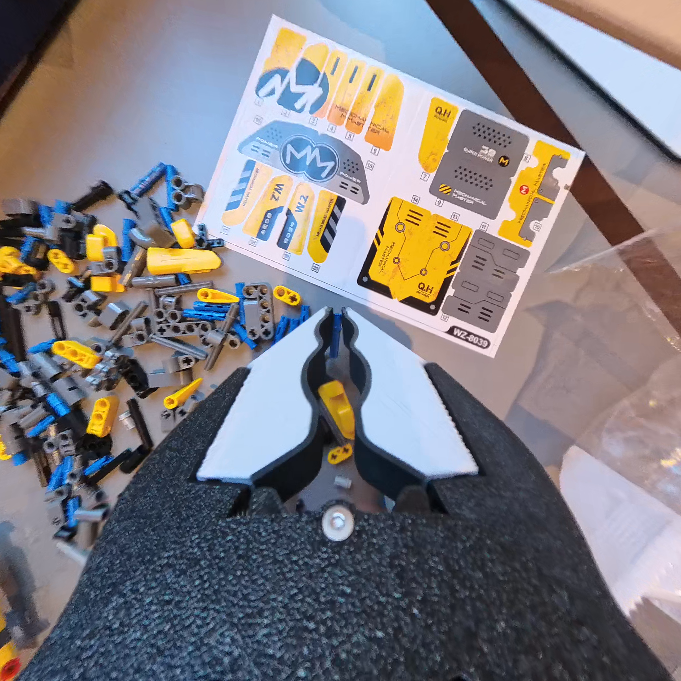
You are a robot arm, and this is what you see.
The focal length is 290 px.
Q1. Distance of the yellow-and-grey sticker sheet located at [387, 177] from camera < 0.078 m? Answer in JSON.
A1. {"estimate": false}

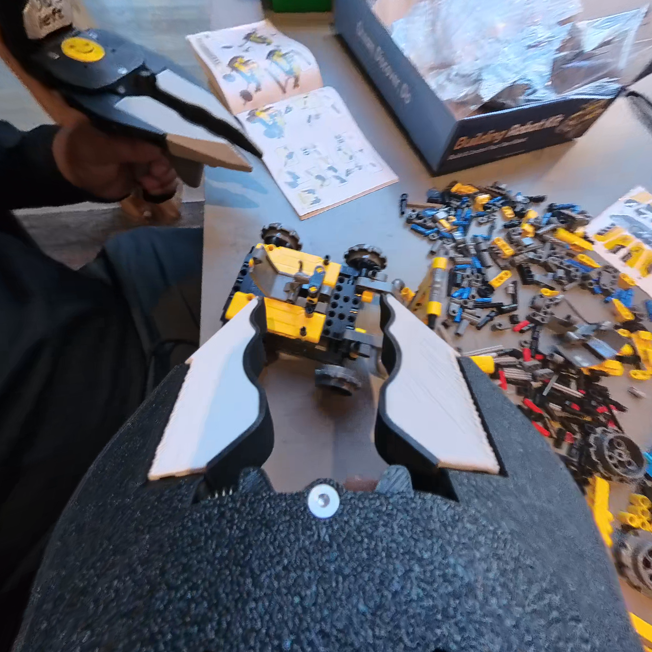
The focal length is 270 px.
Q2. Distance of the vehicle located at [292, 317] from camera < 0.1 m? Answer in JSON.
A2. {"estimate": false}

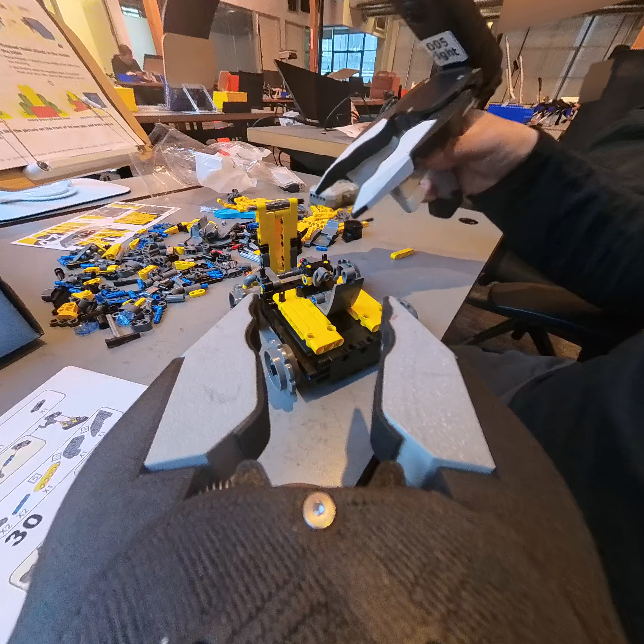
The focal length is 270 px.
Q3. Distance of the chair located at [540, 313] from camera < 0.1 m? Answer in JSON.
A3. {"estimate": false}

